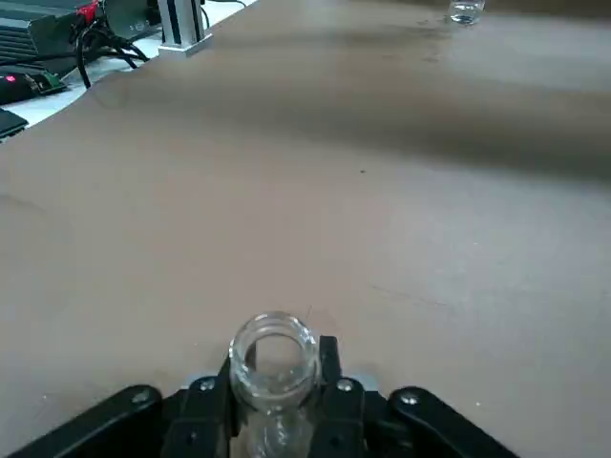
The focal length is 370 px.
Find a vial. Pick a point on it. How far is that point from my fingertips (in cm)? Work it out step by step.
Where the fingertips would meet: at (287, 354), depth: about 15.6 cm
Vial: at (281, 379), depth: about 11.4 cm
Ahead = object depth - fingertip depth = 11.4 - 15.6 = -4.2 cm
Right of the fingertips: about 0.0 cm
Down from the fingertips: about -0.6 cm
Straight-line distance = sqrt(ahead^2 + right^2 + down^2) = sqrt((-4.2)^2 + 0.0^2 + (-0.6)^2) = 4.2 cm
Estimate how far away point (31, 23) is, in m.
0.39
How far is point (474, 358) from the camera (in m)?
0.18
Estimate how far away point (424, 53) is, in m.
0.52
